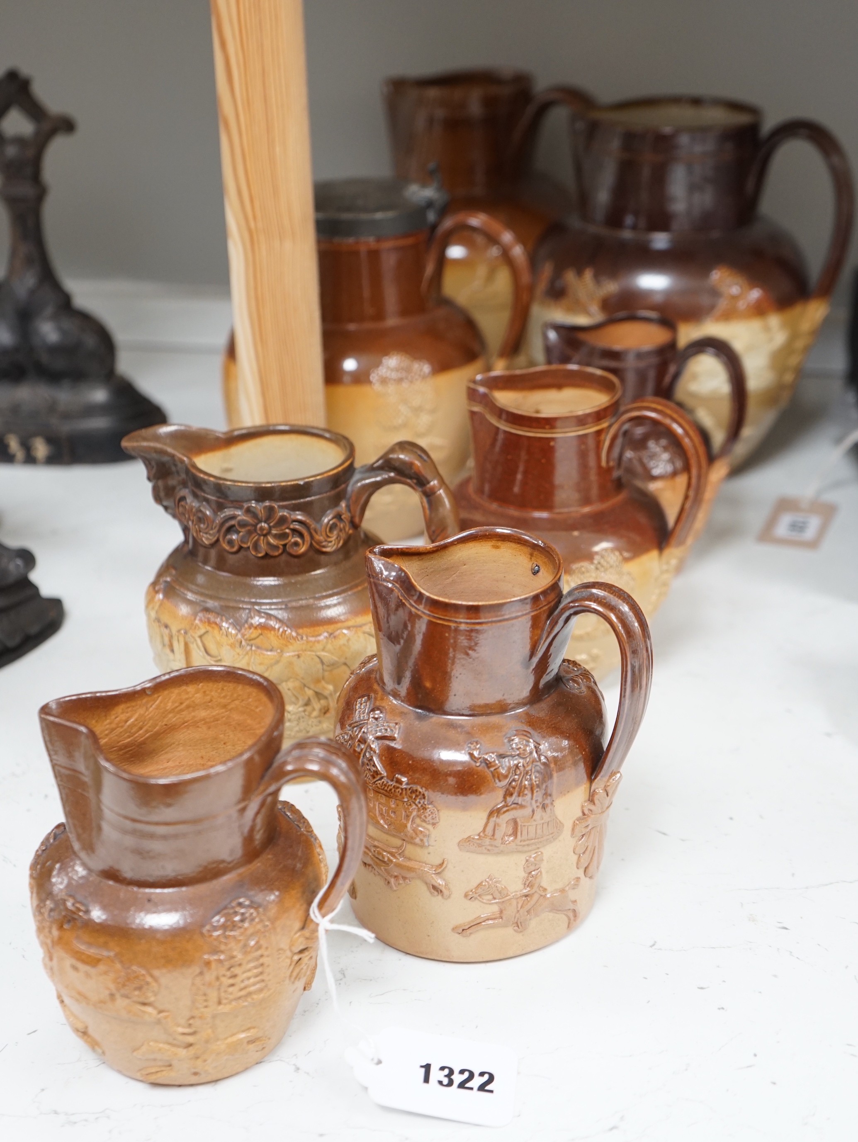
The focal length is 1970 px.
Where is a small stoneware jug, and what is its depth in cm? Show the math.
Position in the image: (484, 747)
Opposite edges: (471, 959), (498, 528)
Size in the image = sqrt((498 - 471)**2 + (959 - 528)**2) = 432 px
Real size ~ 15.6 cm
Distance = focal length * real size / size in the image = 1970 * 15.6 / 432 = 71.1 cm
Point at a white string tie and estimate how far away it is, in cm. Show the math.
Position in the image: (328, 974)
Opposite edges: (321, 890), (371, 1061)
Size in the image = sqrt((371 - 321)**2 + (1061 - 890)**2) = 178 px
Real size ~ 6.2 cm
Distance = focal length * real size / size in the image = 1970 * 6.2 / 178 = 68.6 cm
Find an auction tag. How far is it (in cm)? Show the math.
Position in the image: (440, 1075)
Opposite edges: (346, 1059), (513, 1091)
Size in the image = sqrt((513 - 346)**2 + (1091 - 1059)**2) = 170 px
Real size ~ 5.9 cm
Distance = focal length * real size / size in the image = 1970 * 5.9 / 170 = 68.4 cm
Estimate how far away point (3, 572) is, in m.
0.926
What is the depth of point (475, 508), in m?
0.881
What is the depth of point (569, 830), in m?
0.716
